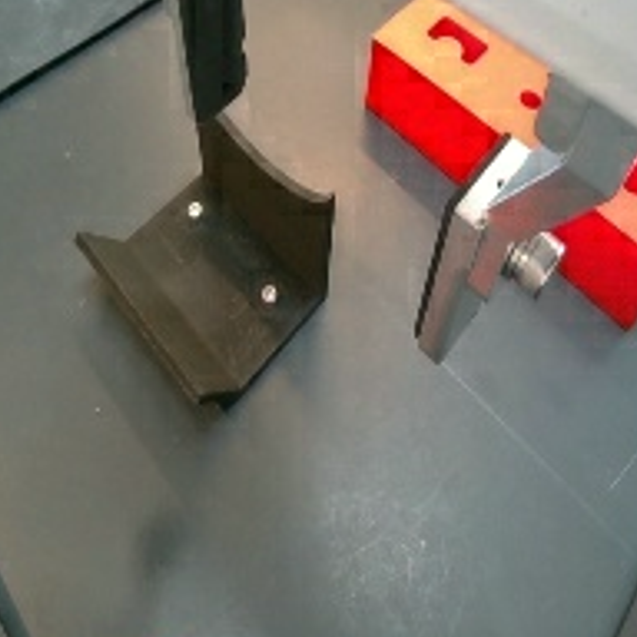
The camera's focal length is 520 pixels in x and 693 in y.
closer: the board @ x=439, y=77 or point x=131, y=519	Point x=131, y=519.
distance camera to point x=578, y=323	347 mm.
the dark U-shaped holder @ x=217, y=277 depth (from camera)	339 mm.
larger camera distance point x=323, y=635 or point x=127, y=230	Point x=127, y=230.
